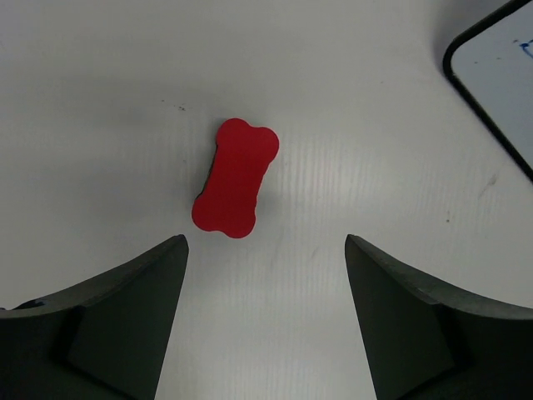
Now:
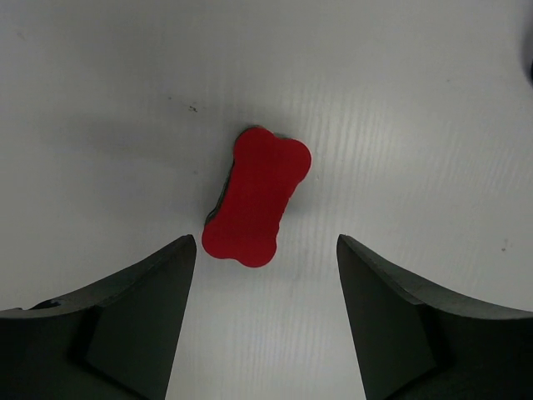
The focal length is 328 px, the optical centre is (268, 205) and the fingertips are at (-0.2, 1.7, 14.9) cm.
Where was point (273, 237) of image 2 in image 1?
[252, 209]
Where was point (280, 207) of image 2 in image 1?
[256, 183]
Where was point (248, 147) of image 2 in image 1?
[228, 135]
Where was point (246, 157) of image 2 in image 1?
[227, 142]
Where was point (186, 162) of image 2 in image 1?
[176, 152]
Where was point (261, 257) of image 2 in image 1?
[244, 228]
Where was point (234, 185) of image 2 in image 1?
[218, 166]
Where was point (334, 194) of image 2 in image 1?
[302, 177]
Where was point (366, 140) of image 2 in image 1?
[323, 136]
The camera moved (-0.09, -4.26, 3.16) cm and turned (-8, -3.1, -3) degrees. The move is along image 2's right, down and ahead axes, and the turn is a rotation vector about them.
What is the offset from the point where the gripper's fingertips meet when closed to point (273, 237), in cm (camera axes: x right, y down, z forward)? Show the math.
Same point in image 1: (252, 209)
Lens distortion: small
Corrected for the turn = (252, 209) rotated by (8, 3.1, 3) degrees = (271, 163)
Parallax in y = 163 − 237 = -74 px
Pixels from centre = 163 − 205 = -42 px
Depth = (focal length × move down − pixels from centre × move ahead) / parallax = (328 × (-4.26) − (-42) × 3.16) / (-74) = (-1397.28 − (-132.72)) / (-74) = -1264.56 / (-74) = 17.1 cm
Right of the camera = (x − centre x) × depth / focal length = (273 − 268) × 17.1 / 328 = 0.3 cm
Down from the camera = (y − centre y) × depth / focal length = (237 − 205) × 17.1 / 328 = 1.7 cm
Offset = (right, down, depth) − fingertips = (0.3, 1.7, 17.1) − (-0.2, 1.7, 14.9) = (0.5, 0.0, 2.2) cm
Is that point where the fingertips would close? maybe
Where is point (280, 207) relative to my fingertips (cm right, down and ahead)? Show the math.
Same point in image 1: (256, 183)
Lens distortion: small
Corrected for the turn = (256, 183) rotated by (8, 3.1, 3) degrees = (276, 136)
Parallax in y = 136 − 207 = -71 px
Pixels from centre = 136 − 205 = -69 px
Depth = (focal length × move down − pixels from centre × move ahead) / parallax = (328 × (-4.26) − (-69) × 3.16) / (-71) = (-1397.28 − (-218.04)) / (-71) = -1179.24 / (-71) = 16.6 cm
Right of the camera = (x − centre x) × depth / focal length = (280 − 268) × 16.6 / 328 = 0.6 cm
Down from the camera = (y − centre y) × depth / focal length = (207 − 205) × 16.6 / 328 = 0.1 cm
Offset = (right, down, depth) − fingertips = (0.6, 0.1, 16.6) − (-0.2, 1.7, 14.9) = (0.8, -1.6, 1.7) cm
Is that point where the fingertips would close? no
